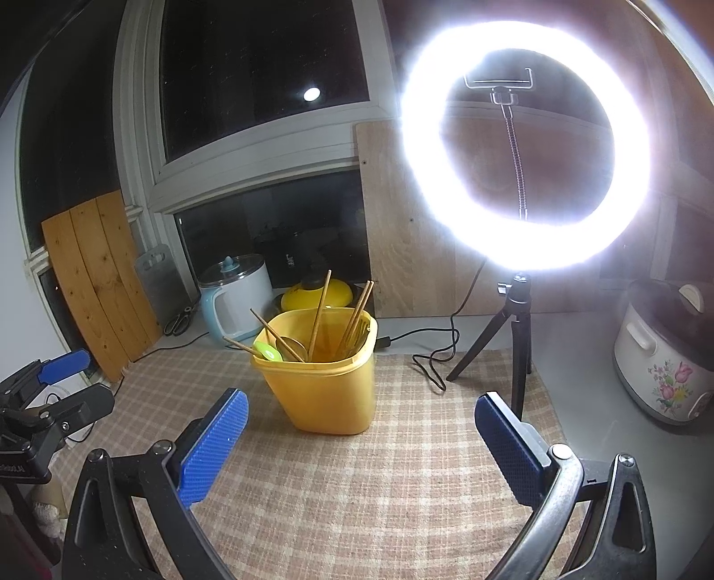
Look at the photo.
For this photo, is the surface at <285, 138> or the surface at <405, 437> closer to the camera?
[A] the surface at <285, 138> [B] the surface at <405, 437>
[B] the surface at <405, 437>
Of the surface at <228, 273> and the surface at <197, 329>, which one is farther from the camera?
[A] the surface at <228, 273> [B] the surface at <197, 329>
[B] the surface at <197, 329>
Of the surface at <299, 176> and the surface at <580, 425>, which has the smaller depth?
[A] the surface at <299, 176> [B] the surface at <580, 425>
[B] the surface at <580, 425>
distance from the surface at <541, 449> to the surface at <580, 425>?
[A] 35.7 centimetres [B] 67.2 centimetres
[A] 35.7 centimetres
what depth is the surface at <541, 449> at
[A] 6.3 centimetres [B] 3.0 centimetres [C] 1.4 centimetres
[A] 6.3 centimetres
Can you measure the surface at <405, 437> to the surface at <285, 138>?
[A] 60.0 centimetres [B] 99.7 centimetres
[A] 60.0 centimetres
